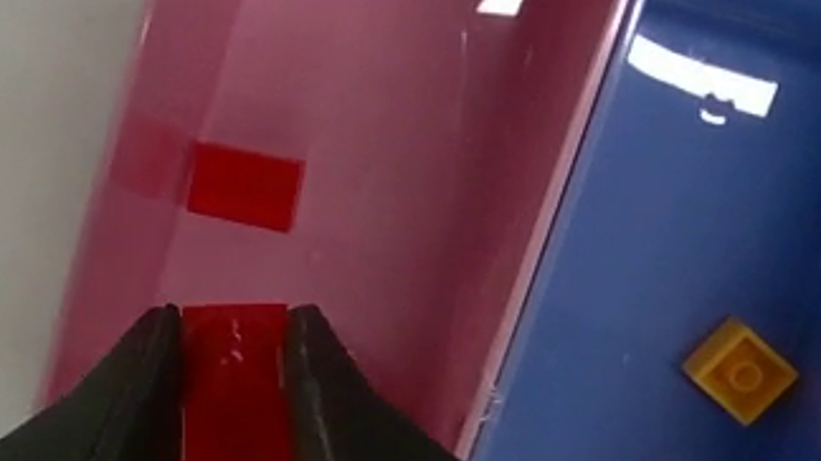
Prompt: If the gripper always grabs whichever remaining object is closest to the camera, would it grab the small red lego @ 231,424 later than the orange lego @ 731,371?
Response: no

Prompt: To put the orange lego @ 731,371 on the opposite side of the small red lego @ 231,424 in the camera's view, should it be moved left or right?
Response: left

Prompt: To crop this photo so the small red lego @ 231,424 stays in but the orange lego @ 731,371 is cut off, which side should I trim from, right or left?
Response: right

Prompt: When painting this scene from back to front, would the small red lego @ 231,424 be painted before the orange lego @ 731,371?
Response: no

